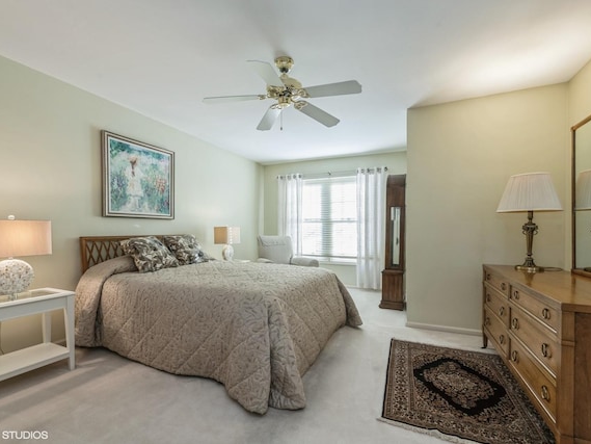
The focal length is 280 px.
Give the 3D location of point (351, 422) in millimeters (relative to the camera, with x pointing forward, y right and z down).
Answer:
(1653, 325, 1162)

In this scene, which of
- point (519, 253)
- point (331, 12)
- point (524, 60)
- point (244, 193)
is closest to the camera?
point (331, 12)

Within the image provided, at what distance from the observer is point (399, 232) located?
428cm

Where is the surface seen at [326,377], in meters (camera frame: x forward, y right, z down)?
(2.15, 0.23, 1.18)

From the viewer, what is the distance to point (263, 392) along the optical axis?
5.62 feet

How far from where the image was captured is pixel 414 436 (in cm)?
155

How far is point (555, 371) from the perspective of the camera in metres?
1.39

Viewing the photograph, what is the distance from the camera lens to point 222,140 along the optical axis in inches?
176

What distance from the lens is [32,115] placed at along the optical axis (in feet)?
8.19

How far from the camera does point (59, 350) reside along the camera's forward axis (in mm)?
2213

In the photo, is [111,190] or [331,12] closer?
[331,12]

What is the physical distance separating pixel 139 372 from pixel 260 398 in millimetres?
1123

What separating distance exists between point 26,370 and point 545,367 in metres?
3.22

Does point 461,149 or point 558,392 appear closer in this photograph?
point 558,392

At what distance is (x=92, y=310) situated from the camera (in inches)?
99.5

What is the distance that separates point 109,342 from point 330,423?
203 cm

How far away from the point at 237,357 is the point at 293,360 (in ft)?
1.19

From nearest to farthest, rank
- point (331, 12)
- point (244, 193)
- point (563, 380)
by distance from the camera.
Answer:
1. point (563, 380)
2. point (331, 12)
3. point (244, 193)

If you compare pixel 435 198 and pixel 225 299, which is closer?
pixel 225 299

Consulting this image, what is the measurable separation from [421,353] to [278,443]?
5.29ft

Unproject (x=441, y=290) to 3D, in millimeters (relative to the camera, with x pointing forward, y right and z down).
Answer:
(3126, 1605, 751)

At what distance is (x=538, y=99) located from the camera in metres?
2.76

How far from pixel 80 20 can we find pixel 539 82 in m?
3.78
